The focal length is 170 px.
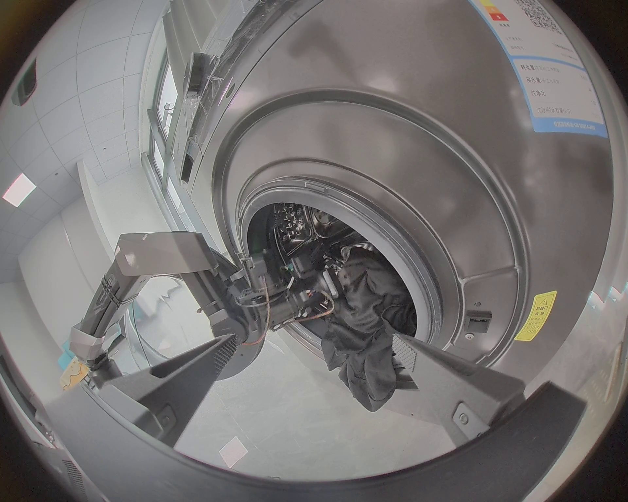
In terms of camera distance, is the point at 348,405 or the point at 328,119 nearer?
the point at 328,119

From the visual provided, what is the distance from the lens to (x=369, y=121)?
8.0 centimetres

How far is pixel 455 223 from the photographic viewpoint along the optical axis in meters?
0.083

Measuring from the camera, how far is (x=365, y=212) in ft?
0.381

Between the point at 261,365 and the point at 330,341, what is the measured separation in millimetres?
581

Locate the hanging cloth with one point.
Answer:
(365,339)

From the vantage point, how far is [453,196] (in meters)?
0.076

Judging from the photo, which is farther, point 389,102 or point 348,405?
point 348,405

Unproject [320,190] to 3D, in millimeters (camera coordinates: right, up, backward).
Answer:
(4, 47, -129)

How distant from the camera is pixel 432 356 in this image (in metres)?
0.062

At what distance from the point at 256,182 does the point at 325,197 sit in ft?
0.314

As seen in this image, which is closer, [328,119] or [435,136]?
[435,136]

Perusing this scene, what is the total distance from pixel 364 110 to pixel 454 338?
200mm

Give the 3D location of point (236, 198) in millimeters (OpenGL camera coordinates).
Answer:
(-113, 75, -226)

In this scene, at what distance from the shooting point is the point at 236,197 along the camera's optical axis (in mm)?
224

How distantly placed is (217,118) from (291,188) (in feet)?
0.409

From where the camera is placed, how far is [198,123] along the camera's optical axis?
157 mm

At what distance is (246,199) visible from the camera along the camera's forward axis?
8.05 inches
